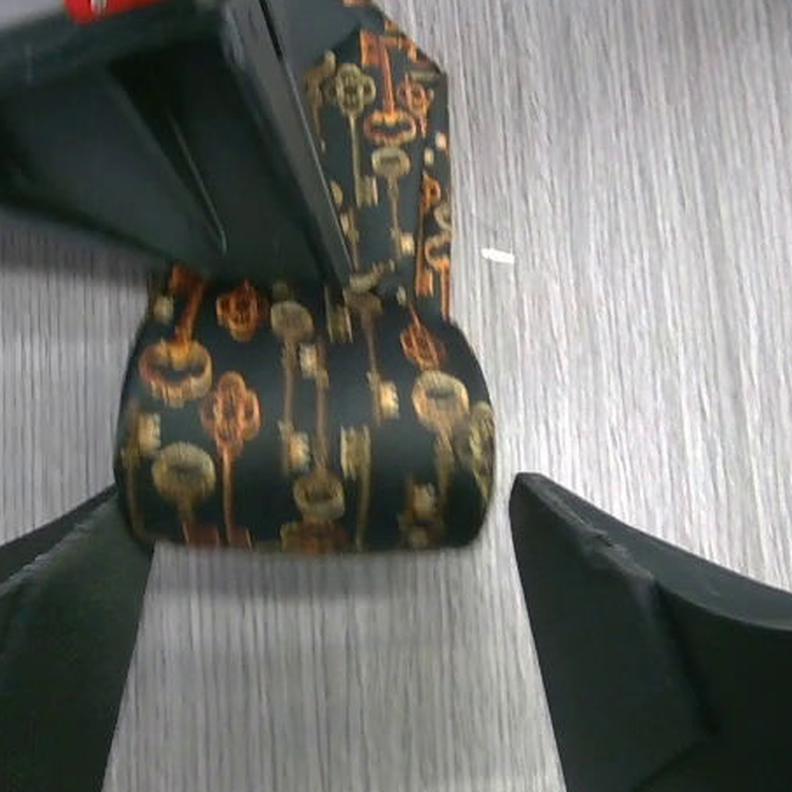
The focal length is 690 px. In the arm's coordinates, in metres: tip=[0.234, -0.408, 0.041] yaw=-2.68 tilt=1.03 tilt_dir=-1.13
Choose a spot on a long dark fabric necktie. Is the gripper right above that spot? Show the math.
Long dark fabric necktie: at (299, 420)
Going straight down, the gripper lands at: (342, 486)
Error right in the picture ≈ -0.009 m
Error up in the picture ≈ 0.011 m
Picture right, in the arm's axes = (cos(yaw), sin(yaw)) = (cos(-2.68), sin(-2.68)) = (-0.895, -0.445)
Picture up, in the arm's axes = (-sin(yaw), cos(yaw)) = (0.445, -0.895)
Move = error right · picture right + error up · picture up = -0.009 · (-0.895, -0.445) + 0.011 · (0.445, -0.895) = (0.013, -0.006) m
New position = tip + move = (0.234, -0.408) + (0.013, -0.006) = (0.247, -0.414) m
Distance to move = √(0.013² + (-0.006)²) = 0.014 m
Lined up (within 0.02 m)? 0.014 < 0.02, so yes
